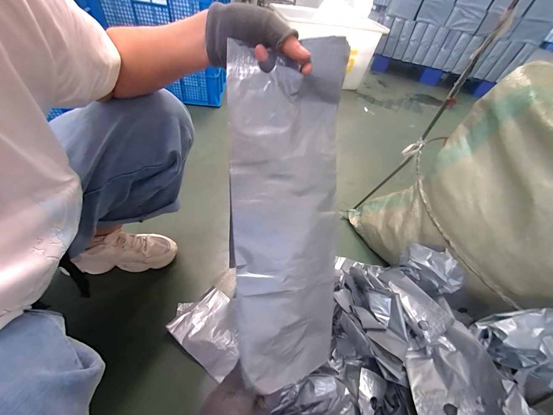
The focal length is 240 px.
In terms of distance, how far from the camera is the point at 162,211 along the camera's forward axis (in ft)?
1.88

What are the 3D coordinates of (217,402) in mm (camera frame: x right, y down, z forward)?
(-77, 254, 307)

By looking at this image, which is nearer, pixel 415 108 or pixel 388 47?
pixel 415 108

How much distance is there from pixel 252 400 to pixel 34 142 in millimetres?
375

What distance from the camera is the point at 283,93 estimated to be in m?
0.28

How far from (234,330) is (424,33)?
2610mm

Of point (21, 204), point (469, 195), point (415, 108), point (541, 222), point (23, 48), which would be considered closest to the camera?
point (23, 48)

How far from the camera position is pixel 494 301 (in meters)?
0.48

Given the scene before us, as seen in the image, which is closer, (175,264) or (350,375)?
(350,375)

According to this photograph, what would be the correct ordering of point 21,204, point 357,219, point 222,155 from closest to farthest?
point 21,204, point 357,219, point 222,155

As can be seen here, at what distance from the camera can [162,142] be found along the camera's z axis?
398mm

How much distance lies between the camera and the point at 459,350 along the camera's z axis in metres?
0.41

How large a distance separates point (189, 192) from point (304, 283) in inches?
27.76

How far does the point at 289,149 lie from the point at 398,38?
8.293 feet

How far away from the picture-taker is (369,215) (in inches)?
30.91

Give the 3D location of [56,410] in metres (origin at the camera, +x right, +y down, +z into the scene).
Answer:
(-0.161, 0.149, 0.173)

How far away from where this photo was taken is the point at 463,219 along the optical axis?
1.699 ft

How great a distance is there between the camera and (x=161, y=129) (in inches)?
15.57

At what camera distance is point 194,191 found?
0.89 metres

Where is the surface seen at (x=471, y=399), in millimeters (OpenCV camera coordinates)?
(299, 294, 360)

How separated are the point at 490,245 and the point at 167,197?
71.7 centimetres

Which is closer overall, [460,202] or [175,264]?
[460,202]

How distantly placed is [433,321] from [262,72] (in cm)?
52.0
